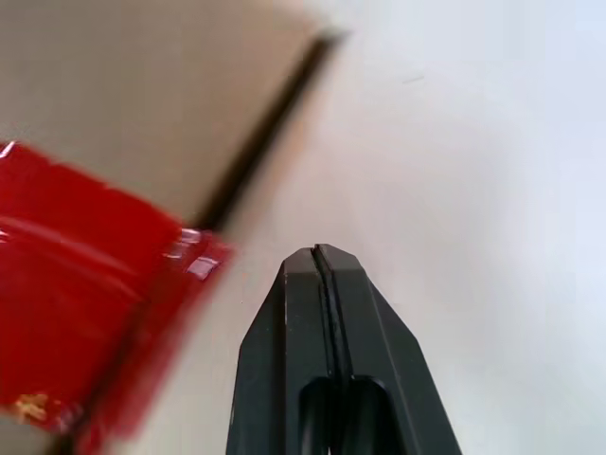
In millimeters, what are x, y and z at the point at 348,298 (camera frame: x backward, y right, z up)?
(-70, 10, -13)

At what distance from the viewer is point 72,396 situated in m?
0.083

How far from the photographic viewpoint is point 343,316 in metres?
0.066

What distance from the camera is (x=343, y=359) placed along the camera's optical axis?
0.061 m

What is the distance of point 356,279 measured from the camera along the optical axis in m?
0.076

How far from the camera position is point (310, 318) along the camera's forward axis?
6.5 centimetres

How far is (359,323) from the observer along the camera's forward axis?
0.213 feet

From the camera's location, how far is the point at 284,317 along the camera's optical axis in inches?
2.66

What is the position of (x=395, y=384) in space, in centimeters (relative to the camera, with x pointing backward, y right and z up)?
(-6.0, 1.6, -2.5)

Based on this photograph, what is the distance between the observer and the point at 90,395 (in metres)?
0.085

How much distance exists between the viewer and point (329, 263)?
0.261ft

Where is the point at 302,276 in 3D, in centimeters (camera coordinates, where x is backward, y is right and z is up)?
(-7.6, 0.1, -1.0)
